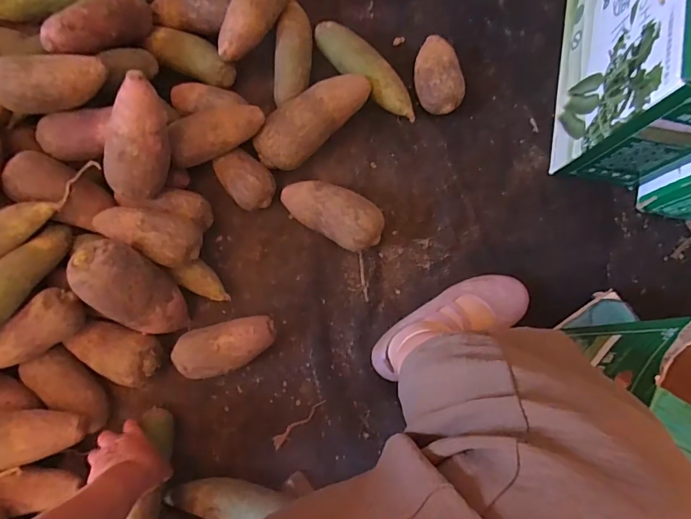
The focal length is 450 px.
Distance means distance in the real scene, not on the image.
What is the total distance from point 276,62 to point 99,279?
0.406 meters

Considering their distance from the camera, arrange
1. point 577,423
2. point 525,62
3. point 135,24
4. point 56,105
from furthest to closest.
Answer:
1. point 525,62
2. point 135,24
3. point 56,105
4. point 577,423

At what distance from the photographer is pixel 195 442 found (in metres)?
0.625

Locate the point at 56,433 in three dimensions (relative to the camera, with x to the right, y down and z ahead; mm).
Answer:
(-352, 212, 543)

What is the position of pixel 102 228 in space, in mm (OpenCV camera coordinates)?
(-329, -42, 603)

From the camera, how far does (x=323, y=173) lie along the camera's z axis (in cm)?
68.9

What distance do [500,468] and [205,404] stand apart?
0.507 m

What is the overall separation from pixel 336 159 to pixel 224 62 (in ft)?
0.712

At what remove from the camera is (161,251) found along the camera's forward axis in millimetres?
570

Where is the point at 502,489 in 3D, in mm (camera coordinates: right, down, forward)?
(75, 110, 213)

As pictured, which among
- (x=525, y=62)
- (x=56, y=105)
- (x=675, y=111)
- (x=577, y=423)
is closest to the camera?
(x=577, y=423)

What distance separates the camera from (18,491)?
0.530m

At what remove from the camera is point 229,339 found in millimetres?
599

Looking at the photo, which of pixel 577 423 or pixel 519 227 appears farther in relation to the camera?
pixel 519 227

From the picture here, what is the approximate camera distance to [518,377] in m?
0.269

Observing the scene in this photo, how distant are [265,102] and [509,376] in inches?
22.37

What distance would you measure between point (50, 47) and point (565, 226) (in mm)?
752

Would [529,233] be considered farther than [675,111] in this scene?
Yes

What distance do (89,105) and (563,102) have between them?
0.686 meters

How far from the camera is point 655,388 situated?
30.9 centimetres

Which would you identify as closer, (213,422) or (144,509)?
(144,509)

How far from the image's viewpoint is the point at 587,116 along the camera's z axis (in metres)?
0.604

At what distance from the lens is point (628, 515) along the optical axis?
182mm
